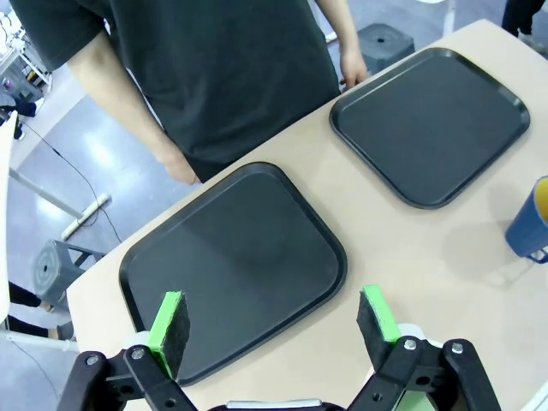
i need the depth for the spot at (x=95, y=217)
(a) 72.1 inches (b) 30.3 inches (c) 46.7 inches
(a) 72.1 inches

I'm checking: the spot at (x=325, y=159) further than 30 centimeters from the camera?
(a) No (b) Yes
(b) Yes

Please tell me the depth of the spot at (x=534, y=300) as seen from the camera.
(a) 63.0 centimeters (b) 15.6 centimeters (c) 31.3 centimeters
(c) 31.3 centimeters

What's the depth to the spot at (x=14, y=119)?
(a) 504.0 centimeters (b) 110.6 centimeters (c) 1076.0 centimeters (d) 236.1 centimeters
(b) 110.6 centimeters

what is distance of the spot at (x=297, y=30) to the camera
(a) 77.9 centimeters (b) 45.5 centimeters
(b) 45.5 centimeters

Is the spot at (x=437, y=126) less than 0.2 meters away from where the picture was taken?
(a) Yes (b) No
(b) No

